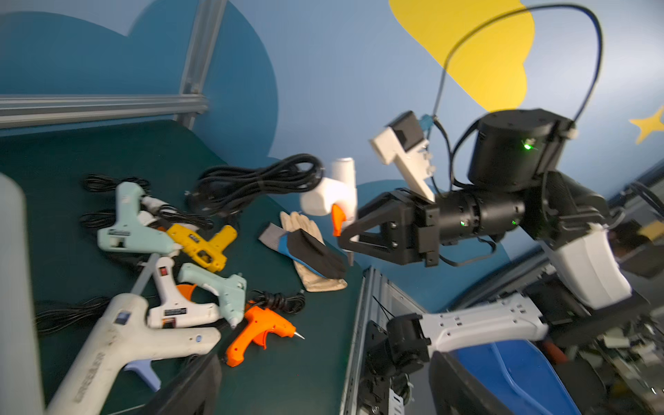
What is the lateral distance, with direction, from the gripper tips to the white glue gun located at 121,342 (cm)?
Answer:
left 23.7
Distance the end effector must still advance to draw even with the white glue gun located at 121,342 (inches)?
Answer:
4.6
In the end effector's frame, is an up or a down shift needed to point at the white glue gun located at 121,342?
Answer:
down
